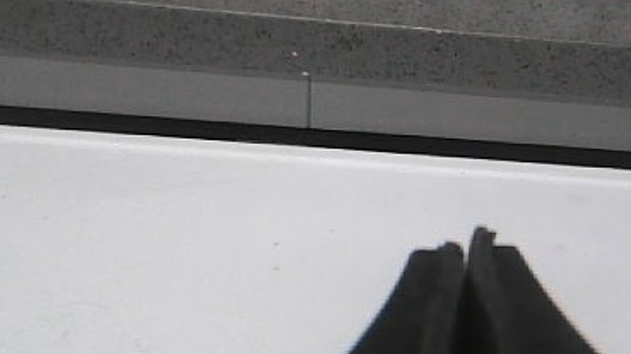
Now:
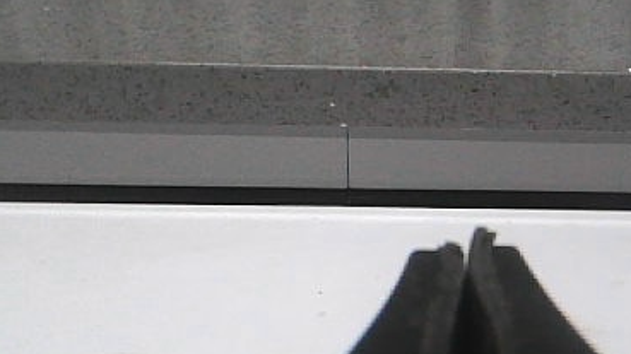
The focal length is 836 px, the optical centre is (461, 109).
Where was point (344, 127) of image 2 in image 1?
[306, 75]
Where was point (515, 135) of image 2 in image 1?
[474, 92]
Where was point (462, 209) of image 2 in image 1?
[419, 155]
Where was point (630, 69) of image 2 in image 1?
[592, 37]
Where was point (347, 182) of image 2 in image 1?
[307, 122]
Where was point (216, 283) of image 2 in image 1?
[175, 228]
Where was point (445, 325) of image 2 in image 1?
on the gripper
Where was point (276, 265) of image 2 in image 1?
[234, 211]
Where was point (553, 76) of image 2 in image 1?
[515, 40]
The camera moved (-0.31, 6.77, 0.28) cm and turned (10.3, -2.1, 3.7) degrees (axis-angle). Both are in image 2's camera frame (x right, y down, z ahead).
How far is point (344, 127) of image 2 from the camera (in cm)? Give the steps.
Same point in image 1: (306, 75)
Lens distortion: small
Without the rotation = (306, 75) rotated by (-10.3, 2.1, -3.7) degrees = (339, 235)
Disparity in y = 235 - 127 = 108 px
Pixels from centre = 235 - 109 = 126 px
Depth = (focal length * move down - pixels from centre * move ahead) / disparity = (836 * 6.77 - 126 * 0.28) / 108 = (5659.72 - 35.28) / 108 = 5624.44 / 108 = 52.1 cm
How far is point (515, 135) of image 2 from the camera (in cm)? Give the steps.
Same point in image 1: (474, 92)
Lens distortion: small
Without the rotation = (474, 92) rotated by (-10.3, 2.1, -3.7) degrees = (509, 242)
Disparity in y = 242 - 135 = 107 px
Pixels from centre = 242 - 109 = 133 px
Depth = (focal length * move down - pixels from centre * move ahead) / disparity = (836 * 6.77 - 133 * 0.28) / 107 = (5659.72 - 37.24) / 107 = 5622.48 / 107 = 52.5 cm
